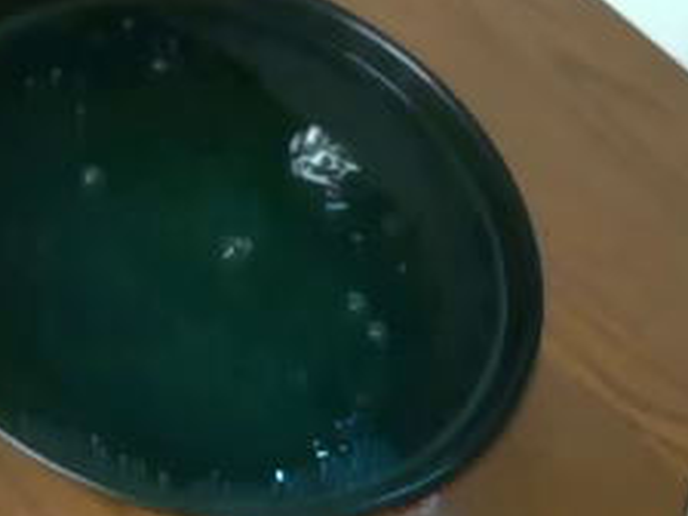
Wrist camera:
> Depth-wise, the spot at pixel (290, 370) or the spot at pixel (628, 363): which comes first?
the spot at pixel (290, 370)
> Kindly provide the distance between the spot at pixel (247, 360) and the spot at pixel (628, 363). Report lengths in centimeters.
24.1 centimeters
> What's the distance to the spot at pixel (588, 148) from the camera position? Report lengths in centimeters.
70.2 centimeters
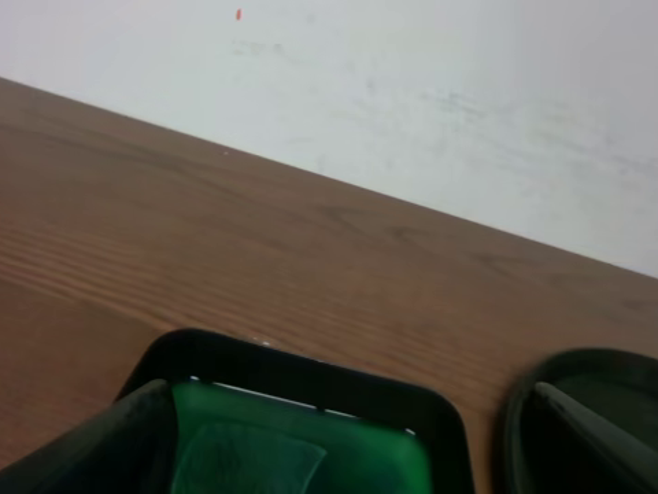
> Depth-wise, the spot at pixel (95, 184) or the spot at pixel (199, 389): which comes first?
the spot at pixel (199, 389)
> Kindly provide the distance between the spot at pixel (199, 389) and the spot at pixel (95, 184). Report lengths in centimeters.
27.8 centimeters
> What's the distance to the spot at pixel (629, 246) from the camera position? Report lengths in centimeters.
61.1 centimeters
